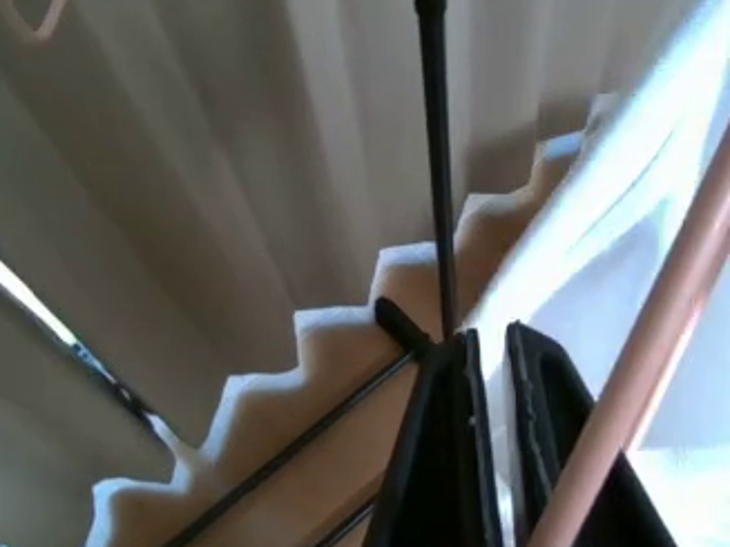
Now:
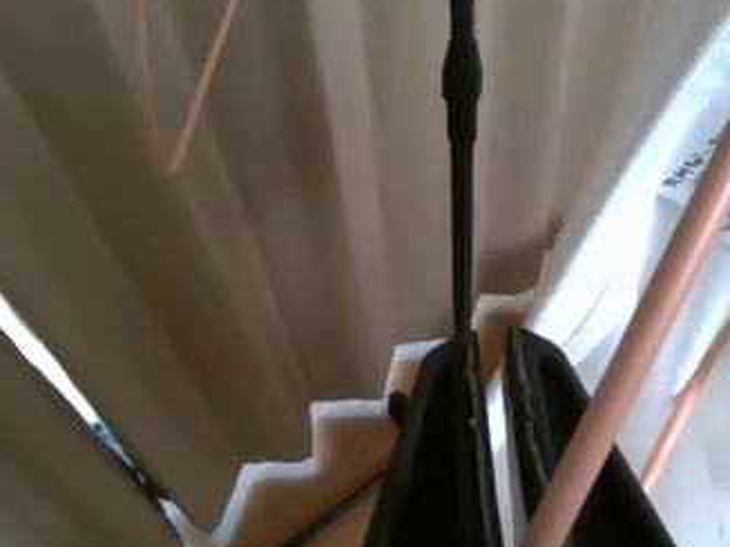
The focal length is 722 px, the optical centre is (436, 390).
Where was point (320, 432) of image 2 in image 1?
[304, 340]
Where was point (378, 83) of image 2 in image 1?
out of view
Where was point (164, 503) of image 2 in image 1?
[150, 418]
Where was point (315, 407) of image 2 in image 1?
[298, 316]
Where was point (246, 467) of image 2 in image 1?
[231, 380]
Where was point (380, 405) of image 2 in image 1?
[365, 311]
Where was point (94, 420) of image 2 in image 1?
[72, 341]
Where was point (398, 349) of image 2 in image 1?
[383, 253]
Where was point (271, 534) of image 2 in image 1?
[262, 447]
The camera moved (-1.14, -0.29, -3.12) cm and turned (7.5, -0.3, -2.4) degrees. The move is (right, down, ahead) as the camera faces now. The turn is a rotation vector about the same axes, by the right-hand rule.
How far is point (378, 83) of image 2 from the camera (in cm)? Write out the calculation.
Match in image 1: out of view, so can't triangulate
Depth ≈ 87.4 cm
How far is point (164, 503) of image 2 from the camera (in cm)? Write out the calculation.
Match in image 1: (150, 418)
Lens distortion: small
With the camera's turn undone = (150, 418) rotated by (-7.5, 0.3, 2.4) degrees = (148, 501)
Disparity in x = 148 - 164 = -16 px
Pixels from centre = 148 - 436 = -288 px
Depth = (focal length · move right - pixels from centre · move ahead) / disparity = (722 · (-1.14) - (-288) · (-3.12)) / (-16) = (-823.08 - 898.56) / (-16) = -1721.64 / (-16) = 107.6 cm
